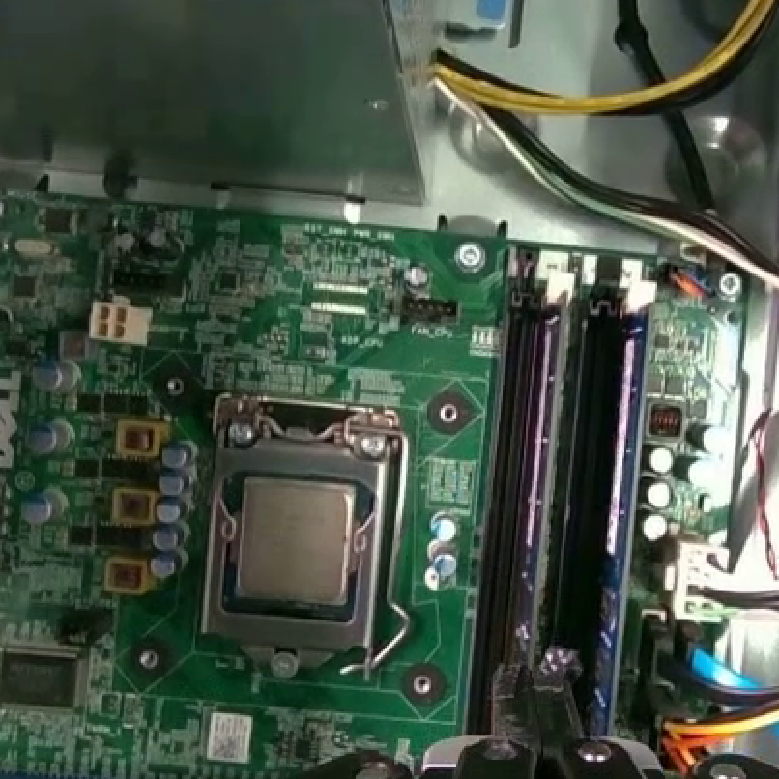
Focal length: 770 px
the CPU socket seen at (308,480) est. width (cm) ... 5
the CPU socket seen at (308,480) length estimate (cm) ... 7
